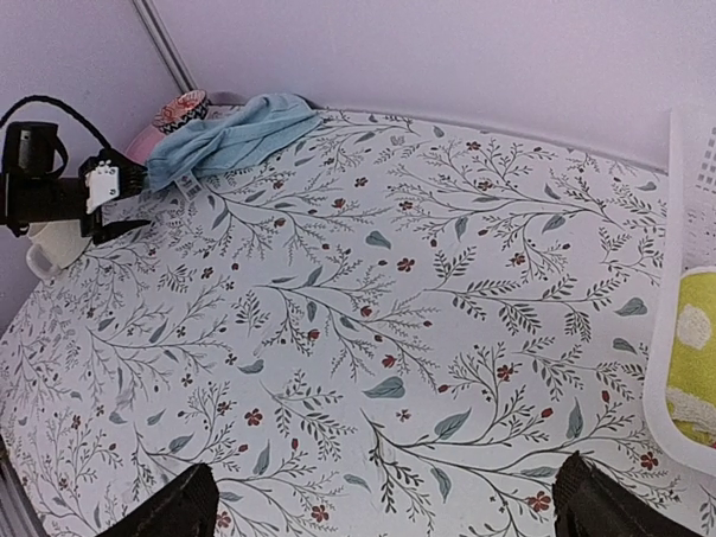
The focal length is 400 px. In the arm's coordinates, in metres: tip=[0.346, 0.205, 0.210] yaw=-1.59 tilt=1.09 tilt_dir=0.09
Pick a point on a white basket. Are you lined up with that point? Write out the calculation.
White basket: at (713, 219)
Spot straight below the gripper: (446, 519)
Gap right in the image ≈ 0.323 m
Gap up in the image ≈ 0.230 m
Image right, in the arm's axes = (cos(yaw), sin(yaw)) = (cos(-1.59), sin(-1.59)) = (-0.019, -1.000)
Image up, in the arm's axes = (-sin(yaw), cos(yaw)) = (1.000, -0.019)
Move = gap right * image right + gap up * image up = 0.323 * (-0.019, -1.000) + 0.230 * (1.000, -0.019) = (0.224, -0.327) m
New position = tip + move = (0.346, 0.205) + (0.224, -0.327) = (0.570, -0.122) m
Distance to move = sqrt(0.224^2 + (-0.327)^2) = 0.396 m
Lined up (within 0.02 m)? 0.396 >= 0.02, so no
